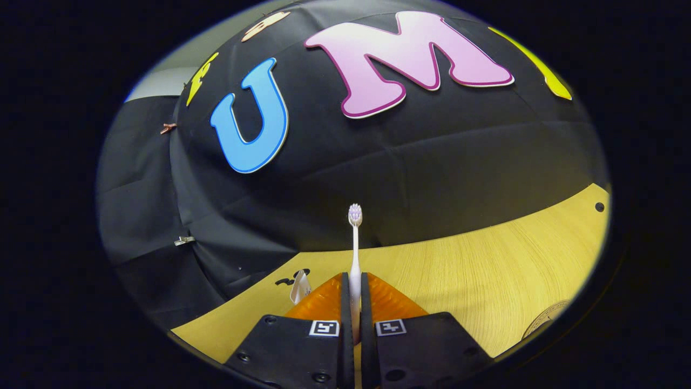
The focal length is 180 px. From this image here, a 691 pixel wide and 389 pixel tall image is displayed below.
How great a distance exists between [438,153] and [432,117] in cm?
7.3

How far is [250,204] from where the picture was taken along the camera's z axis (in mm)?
498

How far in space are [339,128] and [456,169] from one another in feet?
0.776

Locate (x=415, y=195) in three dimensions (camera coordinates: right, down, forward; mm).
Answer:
(139, -8, 327)

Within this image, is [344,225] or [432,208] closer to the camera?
[432,208]

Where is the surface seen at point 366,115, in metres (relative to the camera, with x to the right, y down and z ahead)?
(0.036, -0.168, 0.271)

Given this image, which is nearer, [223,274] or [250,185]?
[250,185]

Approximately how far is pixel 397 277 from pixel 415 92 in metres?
0.387

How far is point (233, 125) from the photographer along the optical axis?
0.363 metres

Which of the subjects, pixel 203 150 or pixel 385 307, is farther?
pixel 203 150

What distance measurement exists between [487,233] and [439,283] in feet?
0.592

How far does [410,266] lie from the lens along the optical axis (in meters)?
0.320

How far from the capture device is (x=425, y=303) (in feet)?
0.661

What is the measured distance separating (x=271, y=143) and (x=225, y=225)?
431 millimetres

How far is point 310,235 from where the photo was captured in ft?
1.615

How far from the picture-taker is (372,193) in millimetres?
354

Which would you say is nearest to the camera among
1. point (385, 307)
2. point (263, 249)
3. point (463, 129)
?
point (385, 307)

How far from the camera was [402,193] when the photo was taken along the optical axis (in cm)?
33.2

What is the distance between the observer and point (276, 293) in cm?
36.4

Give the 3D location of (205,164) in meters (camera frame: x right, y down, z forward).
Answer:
(-0.509, -0.144, 0.466)

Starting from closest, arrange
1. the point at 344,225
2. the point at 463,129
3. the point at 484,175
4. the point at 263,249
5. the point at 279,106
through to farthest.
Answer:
the point at 463,129 → the point at 484,175 → the point at 279,106 → the point at 344,225 → the point at 263,249

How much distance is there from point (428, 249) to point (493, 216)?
0.581 feet

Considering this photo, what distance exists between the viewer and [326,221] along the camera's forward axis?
1.446ft
